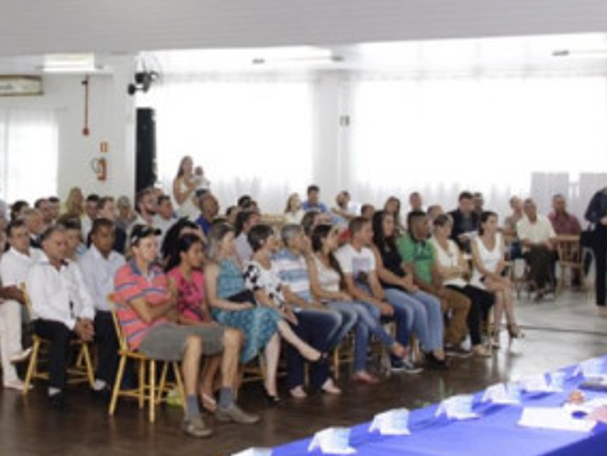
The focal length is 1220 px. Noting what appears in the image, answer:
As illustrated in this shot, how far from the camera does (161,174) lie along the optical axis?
1839cm

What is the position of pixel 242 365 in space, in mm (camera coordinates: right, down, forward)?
(-401, 880, 7983)

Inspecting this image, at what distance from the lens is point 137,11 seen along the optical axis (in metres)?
12.6

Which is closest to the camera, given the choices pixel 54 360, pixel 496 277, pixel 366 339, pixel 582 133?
pixel 54 360

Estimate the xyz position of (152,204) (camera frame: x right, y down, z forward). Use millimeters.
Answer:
(-1465, -225, 11858)

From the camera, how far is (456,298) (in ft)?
33.9

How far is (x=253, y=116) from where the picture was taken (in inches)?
706

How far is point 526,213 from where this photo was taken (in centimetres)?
1547

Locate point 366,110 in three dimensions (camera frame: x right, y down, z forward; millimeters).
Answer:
(855, -1640, 17232)

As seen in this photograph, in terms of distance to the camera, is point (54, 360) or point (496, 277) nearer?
point (54, 360)

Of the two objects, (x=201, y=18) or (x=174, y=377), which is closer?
(x=174, y=377)

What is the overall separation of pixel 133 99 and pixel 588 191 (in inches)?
226

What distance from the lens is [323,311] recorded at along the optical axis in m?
8.50

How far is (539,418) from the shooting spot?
458cm

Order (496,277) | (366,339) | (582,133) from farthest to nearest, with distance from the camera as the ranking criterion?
(582,133) > (496,277) > (366,339)

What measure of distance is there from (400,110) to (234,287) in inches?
370

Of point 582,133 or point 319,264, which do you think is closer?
point 319,264

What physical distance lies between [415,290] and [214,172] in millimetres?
8451

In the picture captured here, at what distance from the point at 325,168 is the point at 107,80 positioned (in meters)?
3.35

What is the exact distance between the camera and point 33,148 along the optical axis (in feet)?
60.9

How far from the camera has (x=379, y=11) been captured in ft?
37.5

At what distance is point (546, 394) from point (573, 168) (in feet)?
37.0

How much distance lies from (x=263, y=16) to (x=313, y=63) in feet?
12.3
